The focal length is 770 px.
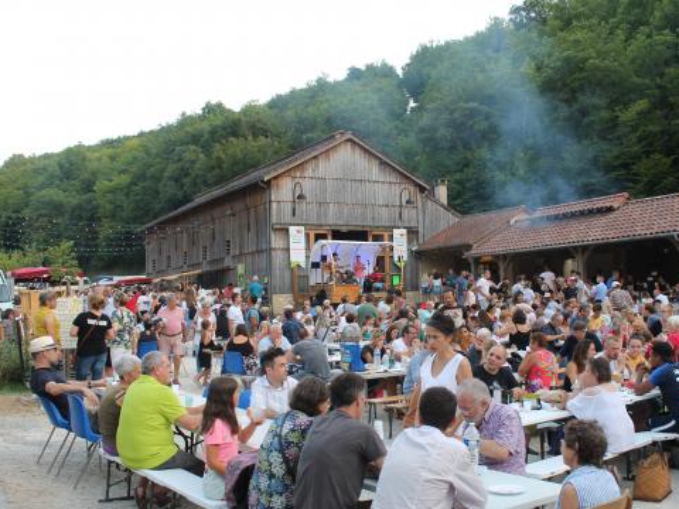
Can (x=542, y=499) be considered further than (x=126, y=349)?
No

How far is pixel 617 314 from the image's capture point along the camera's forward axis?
12552 millimetres

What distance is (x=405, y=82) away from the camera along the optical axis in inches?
2602

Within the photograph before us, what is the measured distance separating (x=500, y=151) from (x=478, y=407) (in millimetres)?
42121

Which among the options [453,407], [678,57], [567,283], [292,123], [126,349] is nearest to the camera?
[453,407]

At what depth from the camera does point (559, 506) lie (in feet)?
12.6

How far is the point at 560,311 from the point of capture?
14.0 meters

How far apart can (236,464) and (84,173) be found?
2956 inches

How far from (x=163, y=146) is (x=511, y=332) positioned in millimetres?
60807

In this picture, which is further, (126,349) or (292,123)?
(292,123)

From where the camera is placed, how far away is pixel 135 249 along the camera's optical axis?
71057 millimetres

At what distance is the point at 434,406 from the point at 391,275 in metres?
27.1

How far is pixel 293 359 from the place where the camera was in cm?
883

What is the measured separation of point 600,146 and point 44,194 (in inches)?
2010

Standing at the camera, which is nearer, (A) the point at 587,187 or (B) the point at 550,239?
(B) the point at 550,239

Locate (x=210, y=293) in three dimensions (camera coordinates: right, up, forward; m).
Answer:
(-4.35, -1.31, 26.18)

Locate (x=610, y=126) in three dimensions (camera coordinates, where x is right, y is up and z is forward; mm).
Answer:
(14189, 6712, 39470)

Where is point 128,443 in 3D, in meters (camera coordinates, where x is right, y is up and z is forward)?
(-1.63, -1.46, 6.03)

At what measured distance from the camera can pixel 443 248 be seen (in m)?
30.9

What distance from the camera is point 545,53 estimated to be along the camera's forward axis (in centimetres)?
4447

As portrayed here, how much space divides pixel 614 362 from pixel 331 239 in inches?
896

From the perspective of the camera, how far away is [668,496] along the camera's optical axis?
6607 mm

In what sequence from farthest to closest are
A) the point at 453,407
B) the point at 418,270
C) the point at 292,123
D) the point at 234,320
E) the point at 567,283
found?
the point at 292,123 → the point at 418,270 → the point at 567,283 → the point at 234,320 → the point at 453,407
